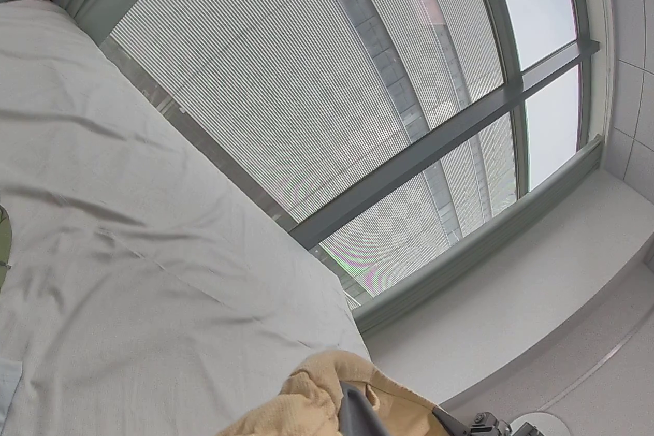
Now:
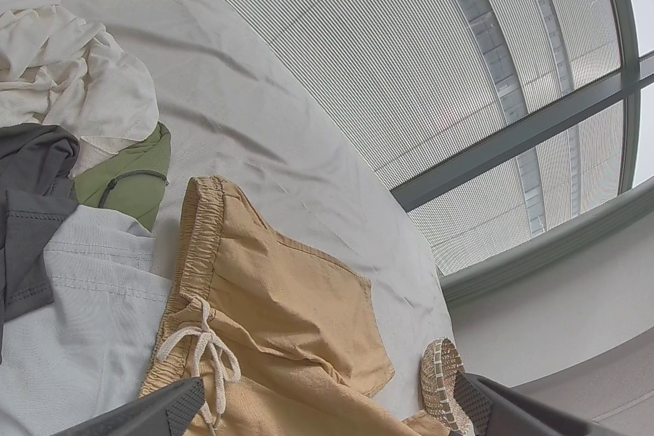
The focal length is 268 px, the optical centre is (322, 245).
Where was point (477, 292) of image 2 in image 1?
[397, 314]
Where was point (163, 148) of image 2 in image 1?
[2, 234]
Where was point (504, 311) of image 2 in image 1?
[426, 328]
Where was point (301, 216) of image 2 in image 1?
[157, 279]
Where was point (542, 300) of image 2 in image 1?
[460, 310]
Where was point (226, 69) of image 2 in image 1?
[87, 134]
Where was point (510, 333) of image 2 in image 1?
[435, 348]
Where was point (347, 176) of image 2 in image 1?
[229, 225]
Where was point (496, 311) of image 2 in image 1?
[419, 330]
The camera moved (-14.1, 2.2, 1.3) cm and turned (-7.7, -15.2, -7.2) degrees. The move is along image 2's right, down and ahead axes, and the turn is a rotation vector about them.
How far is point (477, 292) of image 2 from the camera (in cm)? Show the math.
In image 1: (397, 314)
Lens distortion: too large to triangulate
Estimated depth ≈ 190.1 cm
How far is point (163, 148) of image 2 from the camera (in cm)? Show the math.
In image 1: (2, 234)
Lens distortion: too large to triangulate
Estimated depth ≈ 28.1 cm
